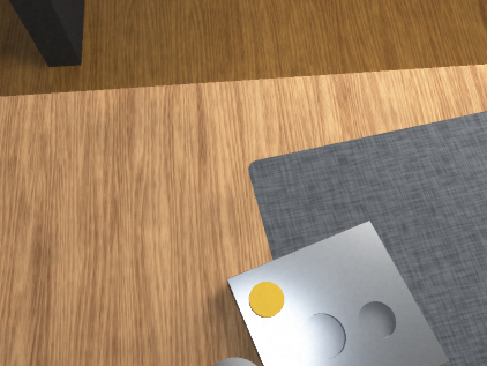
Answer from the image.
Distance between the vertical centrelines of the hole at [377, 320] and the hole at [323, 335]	49 millimetres
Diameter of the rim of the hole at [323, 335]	39 millimetres
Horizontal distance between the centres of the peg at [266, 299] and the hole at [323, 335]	57 millimetres
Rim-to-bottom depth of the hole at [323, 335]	6 millimetres
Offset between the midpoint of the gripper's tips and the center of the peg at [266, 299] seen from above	65 millimetres
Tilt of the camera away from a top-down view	24 degrees
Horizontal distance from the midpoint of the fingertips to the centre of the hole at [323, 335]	80 millimetres
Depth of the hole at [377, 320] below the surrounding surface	6 millimetres
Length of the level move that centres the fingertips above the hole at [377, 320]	129 millimetres
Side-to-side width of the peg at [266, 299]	31 millimetres
